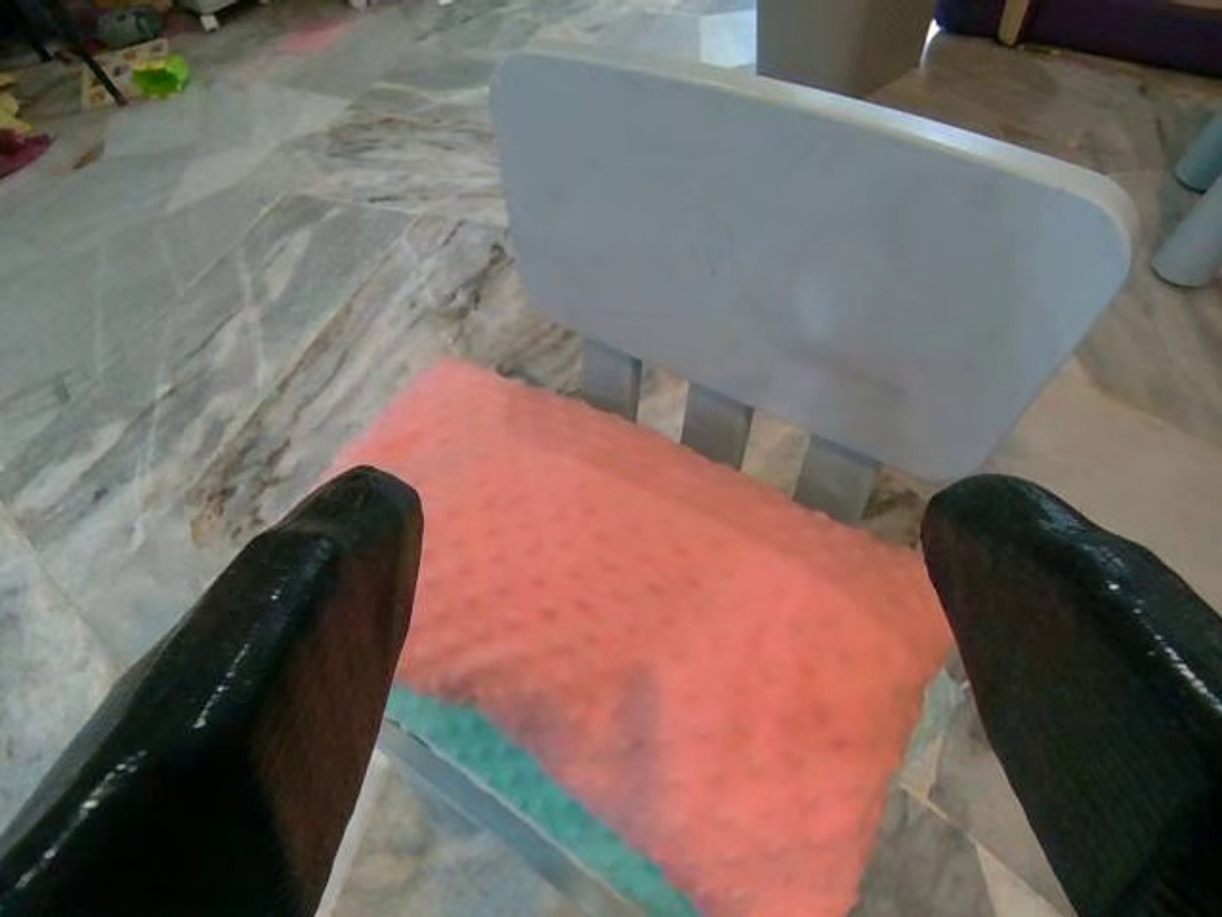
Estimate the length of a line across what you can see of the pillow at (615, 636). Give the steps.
Real size ≈ 25.0 cm
Edges: (530, 824), (697, 457)
Apparent size = √((697 − 530)² + (824 − 457)²) = 403 px
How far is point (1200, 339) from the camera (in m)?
1.106
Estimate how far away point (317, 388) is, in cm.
121.6
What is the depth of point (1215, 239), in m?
1.114
